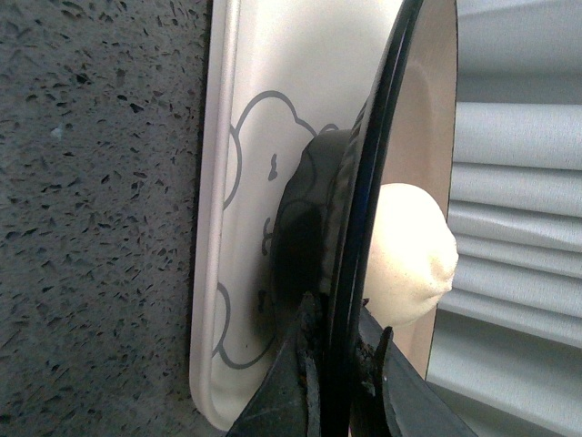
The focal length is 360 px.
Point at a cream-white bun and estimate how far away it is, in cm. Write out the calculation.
Location: (413, 259)
Edge pixels: (402, 324), (424, 190)
Apparent size = √((424 − 402)² + (324 − 190)²) = 136 px
Actual size ≈ 5.4 cm
Depth = focal length × actual size / apparent size = 360 × 5.4 / 136 = 14.3 cm
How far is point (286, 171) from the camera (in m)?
0.152
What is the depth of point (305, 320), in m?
0.083
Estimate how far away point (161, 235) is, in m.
0.107
